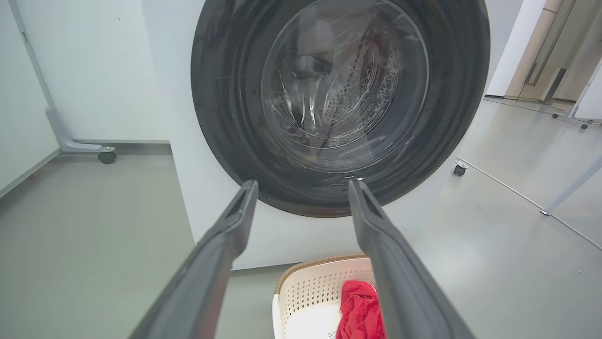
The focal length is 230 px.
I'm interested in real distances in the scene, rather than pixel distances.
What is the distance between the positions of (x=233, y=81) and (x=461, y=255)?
0.912 metres

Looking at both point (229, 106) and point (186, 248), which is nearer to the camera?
point (229, 106)

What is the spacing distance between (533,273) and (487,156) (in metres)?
1.096

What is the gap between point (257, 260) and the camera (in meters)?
0.573

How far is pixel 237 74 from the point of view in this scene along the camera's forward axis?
1.078 ft

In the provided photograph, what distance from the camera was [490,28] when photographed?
0.345 meters

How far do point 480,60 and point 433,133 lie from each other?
14.0 cm

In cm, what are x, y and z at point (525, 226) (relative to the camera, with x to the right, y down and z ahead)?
(100.0, 20.1, 98.2)

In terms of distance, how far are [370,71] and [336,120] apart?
4.29 inches

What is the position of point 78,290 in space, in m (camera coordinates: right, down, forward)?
(-0.535, 0.262, 0.516)

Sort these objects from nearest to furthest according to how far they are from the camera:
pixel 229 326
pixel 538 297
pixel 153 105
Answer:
pixel 229 326
pixel 538 297
pixel 153 105

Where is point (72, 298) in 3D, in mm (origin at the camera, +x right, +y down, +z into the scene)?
(-535, 273, 499)

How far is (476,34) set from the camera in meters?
0.347

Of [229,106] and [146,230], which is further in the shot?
[146,230]

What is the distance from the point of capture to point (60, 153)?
3.195ft

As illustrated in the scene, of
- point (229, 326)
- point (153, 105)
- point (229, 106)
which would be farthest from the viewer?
point (153, 105)

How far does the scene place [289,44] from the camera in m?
0.338

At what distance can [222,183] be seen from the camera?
17.10 inches

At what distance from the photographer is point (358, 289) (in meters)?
0.529

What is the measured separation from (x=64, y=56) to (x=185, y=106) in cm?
93.8

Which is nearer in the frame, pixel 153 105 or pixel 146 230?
pixel 146 230

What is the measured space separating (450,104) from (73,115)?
138.8 cm

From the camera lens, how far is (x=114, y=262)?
595 mm
